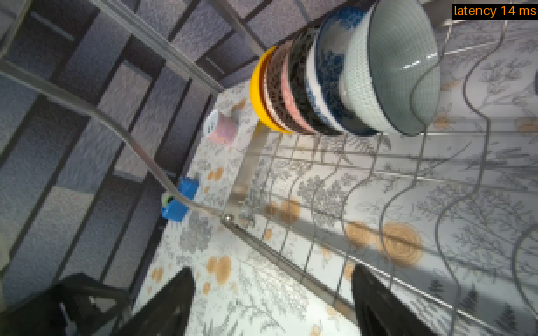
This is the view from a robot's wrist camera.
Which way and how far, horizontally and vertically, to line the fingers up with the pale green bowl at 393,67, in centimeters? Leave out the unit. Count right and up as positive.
(12.0, 8.9)

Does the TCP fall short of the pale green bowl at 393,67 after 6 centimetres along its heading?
yes

